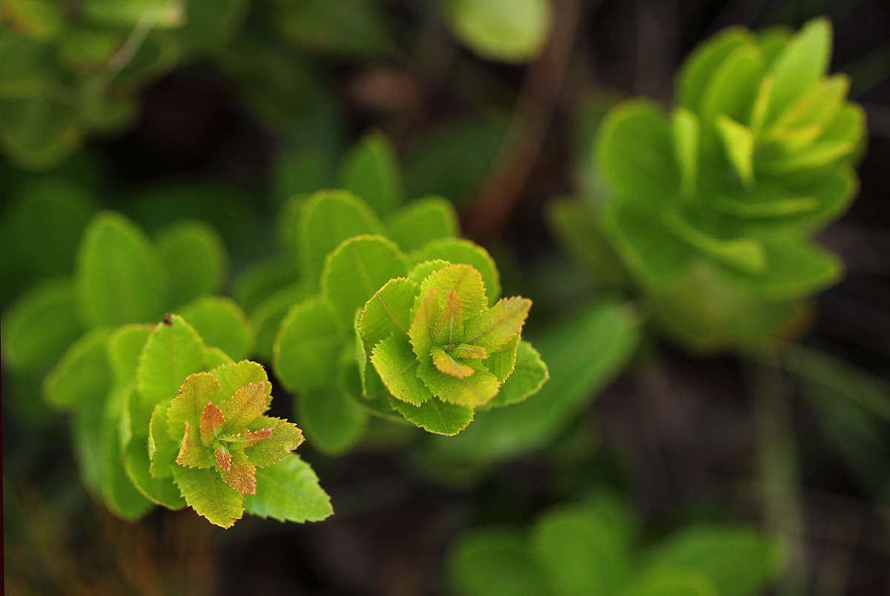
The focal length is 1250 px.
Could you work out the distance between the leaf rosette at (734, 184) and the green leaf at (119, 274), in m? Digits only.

0.108

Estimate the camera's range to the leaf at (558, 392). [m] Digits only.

0.244

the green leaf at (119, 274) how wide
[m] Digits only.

0.014

